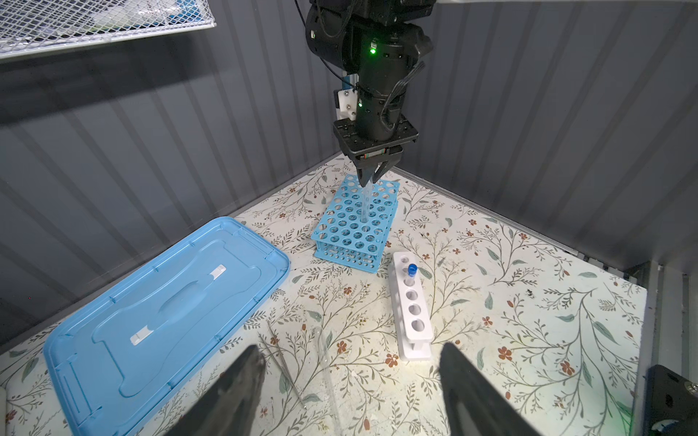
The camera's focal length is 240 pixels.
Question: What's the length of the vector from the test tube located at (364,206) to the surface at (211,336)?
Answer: 32.0 centimetres

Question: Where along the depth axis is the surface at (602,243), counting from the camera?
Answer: 49.3 centimetres

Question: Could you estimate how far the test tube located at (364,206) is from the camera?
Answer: 44.7 centimetres

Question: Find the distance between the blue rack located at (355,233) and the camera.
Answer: 45.6 centimetres

